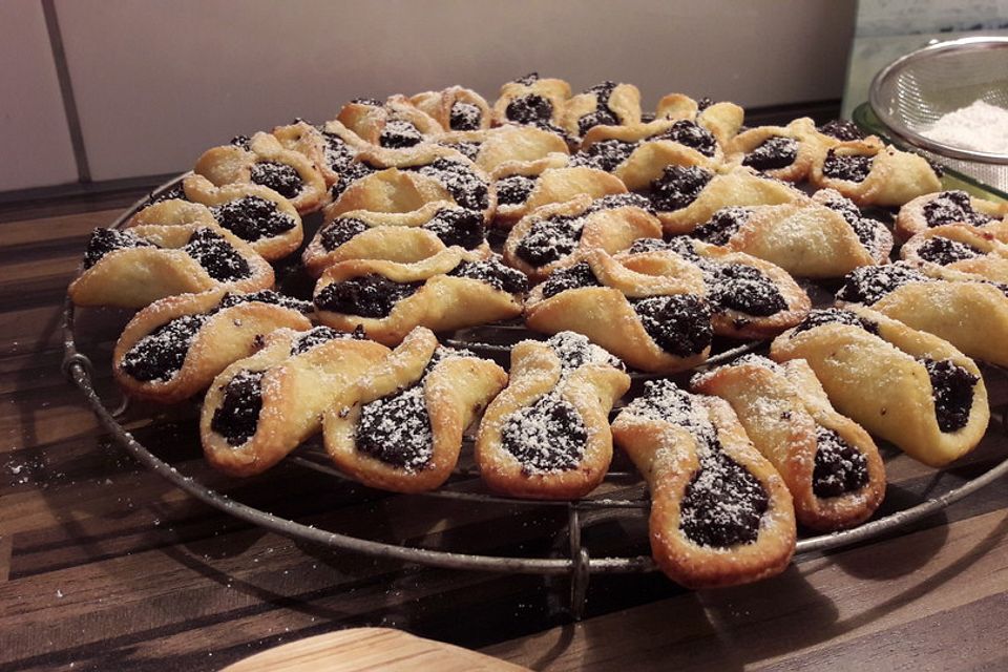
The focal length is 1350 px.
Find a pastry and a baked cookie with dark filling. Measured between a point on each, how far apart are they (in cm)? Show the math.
Pastry: at (894, 380), depth ≈ 37.3 cm
Baked cookie with dark filling: at (707, 489), depth ≈ 33.7 cm
Gap across the image ≈ 6.3 cm
Depth gap = 37.3 − 33.7 = 3.6 cm
Straight-line distance = √(gap across the image² + depth gap²) = √(6.3² + 3.6²) = 7.3 cm
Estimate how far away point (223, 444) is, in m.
0.36
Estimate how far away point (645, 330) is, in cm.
40.3
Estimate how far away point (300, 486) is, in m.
0.38
